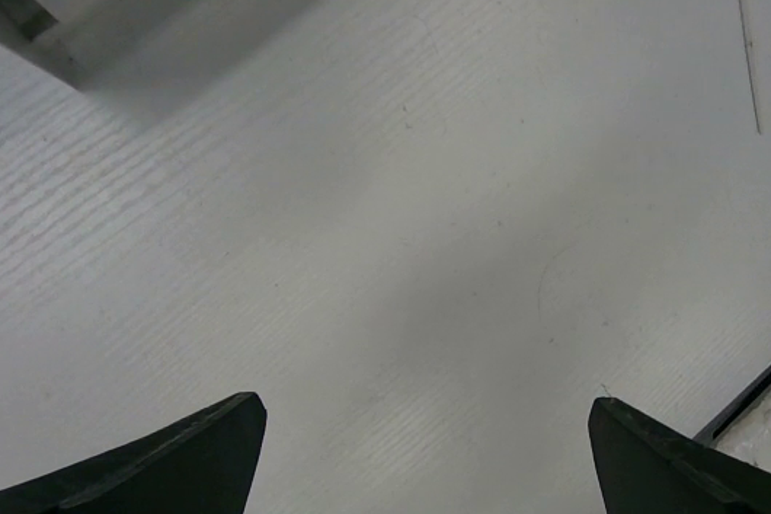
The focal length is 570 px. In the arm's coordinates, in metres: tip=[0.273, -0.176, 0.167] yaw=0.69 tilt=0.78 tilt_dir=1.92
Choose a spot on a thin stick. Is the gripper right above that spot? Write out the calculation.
Thin stick: at (748, 56)
Going straight down, the gripper lands at: (345, 331)
Offset right in the picture ≈ 0.231 m
Offset up in the picture ≈ 0.152 m
Picture right, in the arm's axes = (cos(yaw), sin(yaw)) = (cos(0.69), sin(0.69)) = (0.771, 0.637)
Picture up, in the arm's axes = (-sin(yaw), cos(yaw)) = (-0.637, 0.771)
Move = offset right × picture right + offset up × picture up = 0.231 × (0.771, 0.637) + 0.152 × (-0.637, 0.771) = (0.081, 0.264) m
Target = tip + move = (0.273, -0.176) + (0.081, 0.264) = (0.354, 0.088) m
Distance to move = √(0.081² + 0.264²) = 0.276 m
Lined up (within 0.02 m)? 0.276 ≥ 0.02, so no
